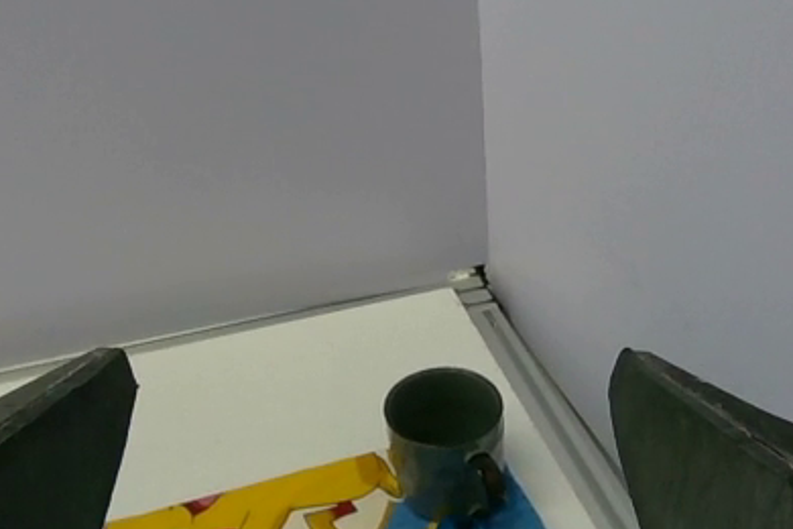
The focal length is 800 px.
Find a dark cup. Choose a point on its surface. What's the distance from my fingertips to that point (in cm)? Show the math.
Where the fingertips would meet: pixel (365, 364), depth ≈ 14.9 cm
Dark cup: pixel (442, 412), depth ≈ 63.8 cm
Forward = object depth - fingertip depth = 63.8 - 14.9 = 48.9 cm
Right of the fingertips ≈ 6.1 cm
Down from the fingertips ≈ 10.7 cm
Total distance = sqrt(forward^2 + right^2 + down^2) = sqrt(48.9^2 + 6.1^2 + 10.7^2) = 50.4 cm
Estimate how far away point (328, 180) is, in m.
0.85
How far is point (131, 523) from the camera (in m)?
0.64
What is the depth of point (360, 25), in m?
0.78
